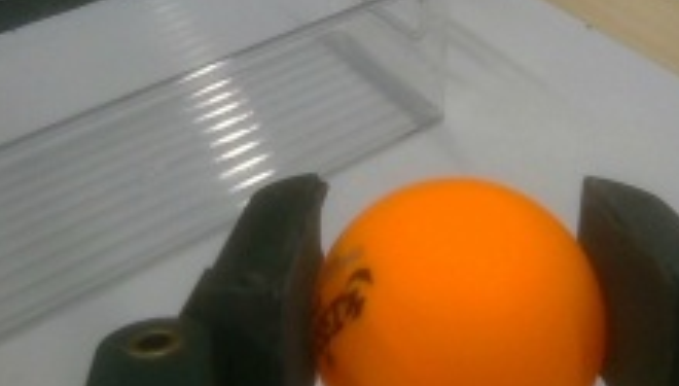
(1) Give the depth of the spot at 195,372 relative to the camera. Tell me briefly.
Solution: Roughly 6 cm from the viewpoint.
(2) Give the depth of the spot at 199,325 relative to the camera. Tell me briefly.
Solution: Close to 7 cm.
(3) Is the spot at 476,57 in excess of 20 cm from the lens?
Solution: Yep.
(4) I need to know: is the spot at 584,162 nearer the camera than the spot at 445,260 is?
Solution: Nope.
